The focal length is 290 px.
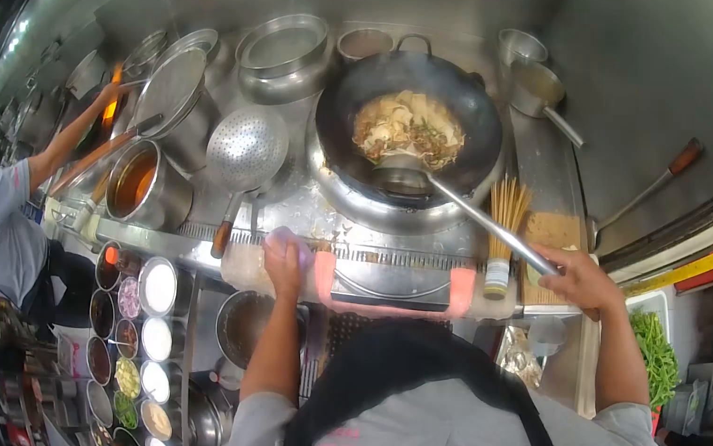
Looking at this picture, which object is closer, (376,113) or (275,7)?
(376,113)

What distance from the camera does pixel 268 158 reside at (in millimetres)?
774

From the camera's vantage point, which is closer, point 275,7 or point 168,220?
point 168,220

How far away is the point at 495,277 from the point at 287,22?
973mm

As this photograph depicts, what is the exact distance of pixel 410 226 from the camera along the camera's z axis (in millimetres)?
722

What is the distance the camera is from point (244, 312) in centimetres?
88.1

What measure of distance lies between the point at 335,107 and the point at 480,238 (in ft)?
1.601

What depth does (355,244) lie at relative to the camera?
0.707 metres

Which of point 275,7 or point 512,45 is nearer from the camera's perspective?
point 512,45

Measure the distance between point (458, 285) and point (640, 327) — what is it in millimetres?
728

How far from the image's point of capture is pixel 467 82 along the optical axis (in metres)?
0.668

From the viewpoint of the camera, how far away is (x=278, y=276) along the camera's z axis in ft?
1.857

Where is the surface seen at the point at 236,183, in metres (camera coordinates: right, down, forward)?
(-0.329, -0.105, 0.737)

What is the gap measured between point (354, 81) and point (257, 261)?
52.6 cm

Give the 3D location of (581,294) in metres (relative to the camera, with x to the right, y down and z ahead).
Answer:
(0.314, 0.103, 0.309)

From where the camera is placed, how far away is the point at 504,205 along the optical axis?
62.3 centimetres

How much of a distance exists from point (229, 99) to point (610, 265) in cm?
135.9

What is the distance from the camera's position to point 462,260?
674 millimetres

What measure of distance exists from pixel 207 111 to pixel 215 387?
0.939 metres

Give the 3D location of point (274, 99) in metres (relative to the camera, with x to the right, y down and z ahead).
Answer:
(-0.284, -0.412, 0.888)

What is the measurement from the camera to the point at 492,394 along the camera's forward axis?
230 mm
